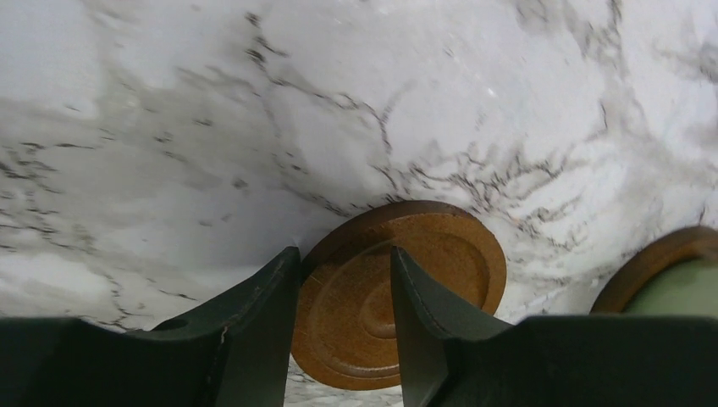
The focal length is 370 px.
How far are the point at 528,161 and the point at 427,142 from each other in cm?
5.3

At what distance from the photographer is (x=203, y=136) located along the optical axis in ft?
0.39

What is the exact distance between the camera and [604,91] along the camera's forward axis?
15.7 centimetres

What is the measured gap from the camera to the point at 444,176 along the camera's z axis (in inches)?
6.08

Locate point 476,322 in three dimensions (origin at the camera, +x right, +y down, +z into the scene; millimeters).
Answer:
(24, 24, 76)

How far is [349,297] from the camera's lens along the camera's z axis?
0.533ft

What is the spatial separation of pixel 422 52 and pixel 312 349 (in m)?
0.14

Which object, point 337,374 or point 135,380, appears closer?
point 135,380

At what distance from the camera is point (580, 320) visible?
3.5 centimetres

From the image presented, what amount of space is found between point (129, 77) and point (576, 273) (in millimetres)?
238

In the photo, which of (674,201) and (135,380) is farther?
(674,201)

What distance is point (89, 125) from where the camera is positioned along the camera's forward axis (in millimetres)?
108

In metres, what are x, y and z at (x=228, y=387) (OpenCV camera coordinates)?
(-0.024, 0.032, 0.064)

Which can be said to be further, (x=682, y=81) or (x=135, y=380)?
(x=682, y=81)

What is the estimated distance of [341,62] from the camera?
4.72 inches

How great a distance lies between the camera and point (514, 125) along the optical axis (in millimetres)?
152

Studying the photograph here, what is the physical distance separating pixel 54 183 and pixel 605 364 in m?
0.14
